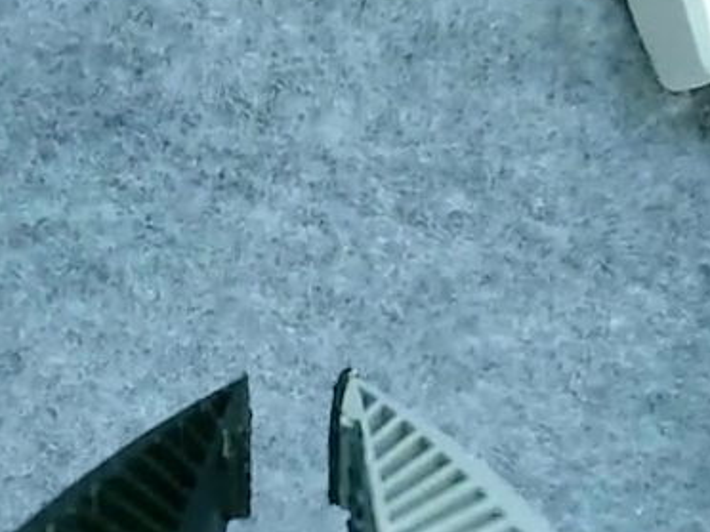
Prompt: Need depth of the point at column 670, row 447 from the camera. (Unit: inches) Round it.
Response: approximately 7 in

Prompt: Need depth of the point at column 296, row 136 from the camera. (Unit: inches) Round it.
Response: approximately 6 in

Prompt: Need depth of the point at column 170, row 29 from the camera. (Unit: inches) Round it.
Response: approximately 6 in

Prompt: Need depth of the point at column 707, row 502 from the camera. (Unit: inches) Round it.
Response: approximately 7 in

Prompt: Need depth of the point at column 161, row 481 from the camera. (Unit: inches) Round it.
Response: approximately 4 in

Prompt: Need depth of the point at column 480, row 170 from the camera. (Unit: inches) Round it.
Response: approximately 6 in

